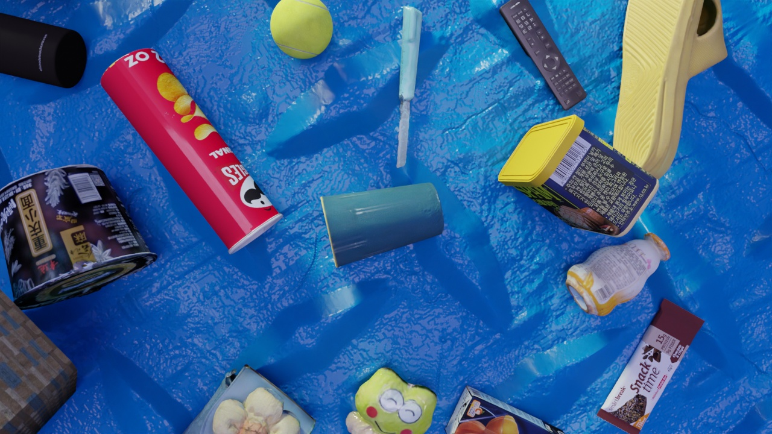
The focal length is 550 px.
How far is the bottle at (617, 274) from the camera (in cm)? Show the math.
Edges: (574, 299), (664, 243)
Actual size across the line of sight ≈ 11.7 cm
Size in the image = √((664 − 574)² + (299 − 243)²) = 106 px
Distance = focal length × actual size / size in the image = 550 × 11.7 / 106 = 60.7 cm
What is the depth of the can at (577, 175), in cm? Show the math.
Edges: (522, 138), (639, 216)
Actual size across the line of sight ≈ 14.4 cm
Size in the image = √((639 − 522)² + (216 − 138)²) = 141 px
Distance = focal length × actual size / size in the image = 550 × 14.4 / 141 = 56.2 cm
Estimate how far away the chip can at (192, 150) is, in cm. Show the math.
Edges: (120, 57), (258, 237)
Actual size across the line of sight ≈ 24.0 cm
Size in the image = √((258 − 120)² + (237 − 57)²) = 227 px
Distance = focal length × actual size / size in the image = 550 × 24.0 / 227 = 58.1 cm
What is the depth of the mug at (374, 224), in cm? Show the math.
Edges: (327, 233), (442, 207)
Actual size across the line of sight ≈ 12.6 cm
Size in the image = √((442 − 327)² + (233 − 207)²) = 118 px
Distance = focal length × actual size / size in the image = 550 × 12.6 / 118 = 58.7 cm
